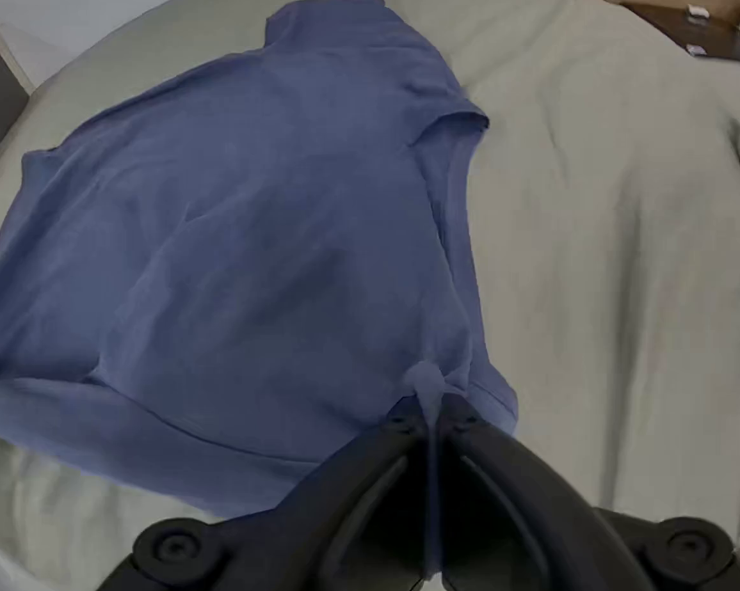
distance from the surface at <505, 544> to the surface at <202, 453>? Answer: 17.5 cm
Report the point-to-point distance between the surface at <627, 423> and the surface at <242, 488>. Answer: 19.8 cm
the surface at <504, 9> further from lens than the surface at <242, 488>
Write 1 for yes and 0 for no. Answer: 1
farther from camera: the surface at <627, 423> than the surface at <505, 544>? Write 1 for yes and 0 for no. Answer: 1
closest to cam between the surface at <202, 453> and the surface at <451, 562>? Answer: the surface at <451, 562>
